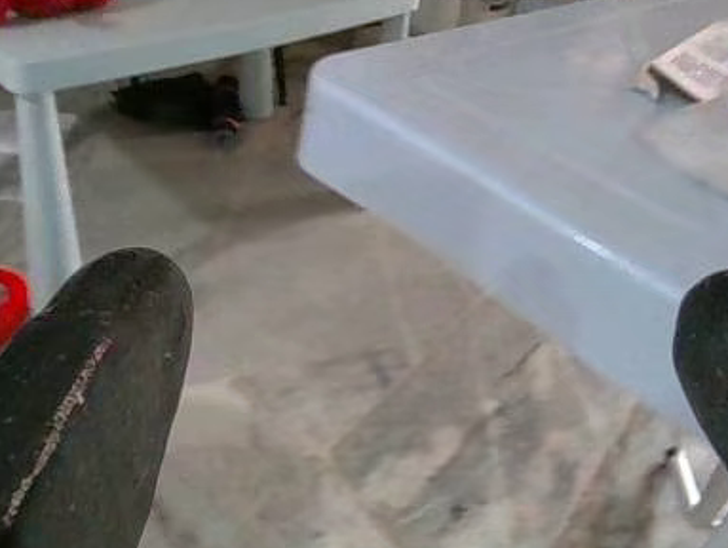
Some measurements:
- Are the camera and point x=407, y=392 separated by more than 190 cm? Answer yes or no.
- no
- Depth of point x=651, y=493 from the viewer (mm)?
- 1065 mm
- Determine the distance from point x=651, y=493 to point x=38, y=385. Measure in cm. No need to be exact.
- 112 cm
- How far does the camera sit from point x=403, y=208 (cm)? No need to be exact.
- 28 cm
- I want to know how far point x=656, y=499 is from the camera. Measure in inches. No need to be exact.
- 42 in
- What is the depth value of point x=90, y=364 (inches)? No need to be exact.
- 3 in
